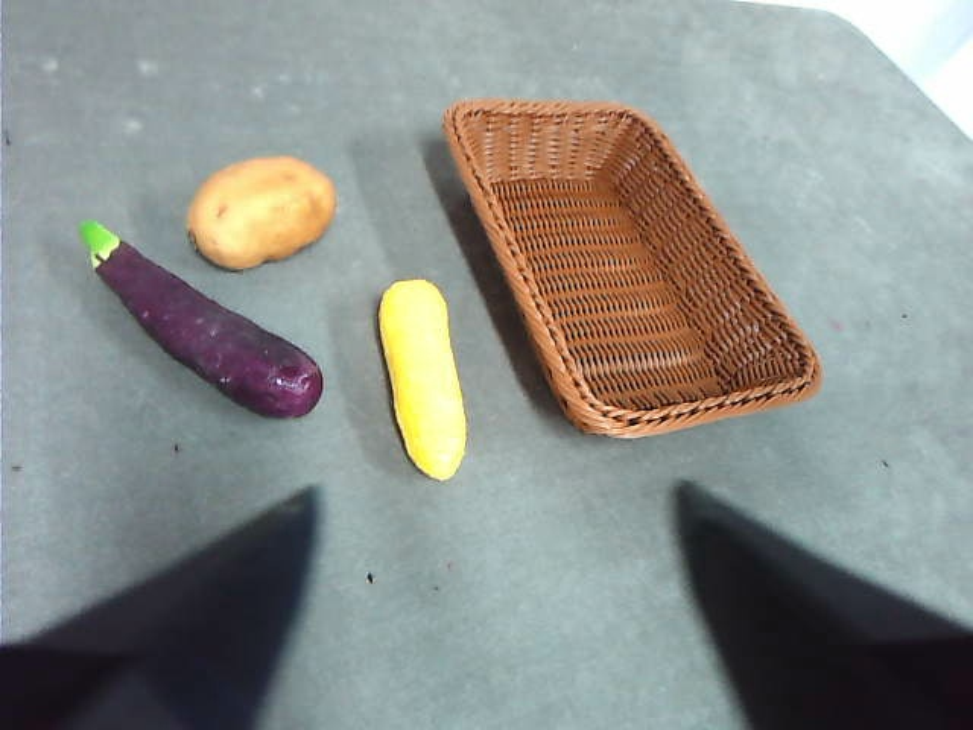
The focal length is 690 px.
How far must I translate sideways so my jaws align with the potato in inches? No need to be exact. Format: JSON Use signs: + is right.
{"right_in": -6}
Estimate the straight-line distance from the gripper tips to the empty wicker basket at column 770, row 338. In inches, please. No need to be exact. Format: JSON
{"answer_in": 15}
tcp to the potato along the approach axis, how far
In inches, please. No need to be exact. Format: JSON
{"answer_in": 12}
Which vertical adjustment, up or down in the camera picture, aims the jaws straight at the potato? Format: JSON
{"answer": "up"}
